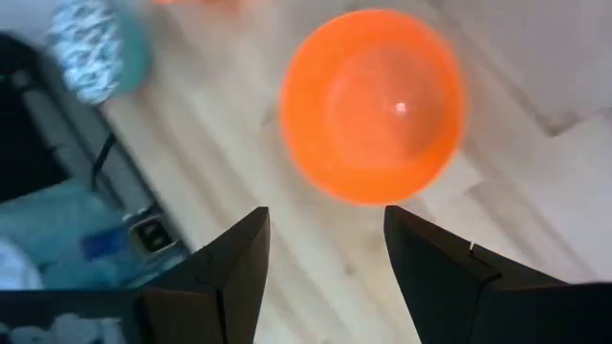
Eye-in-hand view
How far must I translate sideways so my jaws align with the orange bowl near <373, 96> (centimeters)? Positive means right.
+4.0
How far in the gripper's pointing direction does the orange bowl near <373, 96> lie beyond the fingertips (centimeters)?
13.7
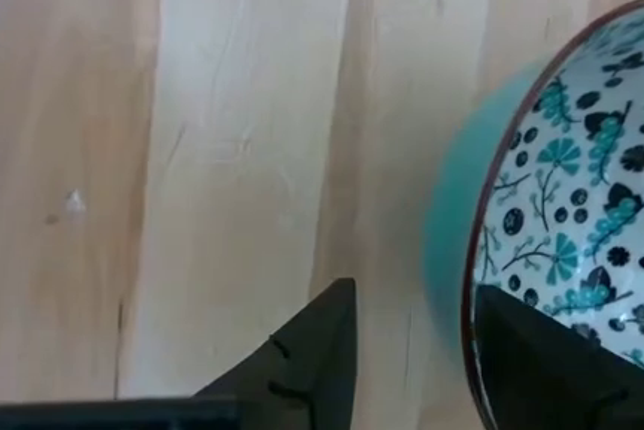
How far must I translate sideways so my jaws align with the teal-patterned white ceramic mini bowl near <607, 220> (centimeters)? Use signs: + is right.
+6.6
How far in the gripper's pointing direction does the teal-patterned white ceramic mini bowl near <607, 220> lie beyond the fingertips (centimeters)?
5.5
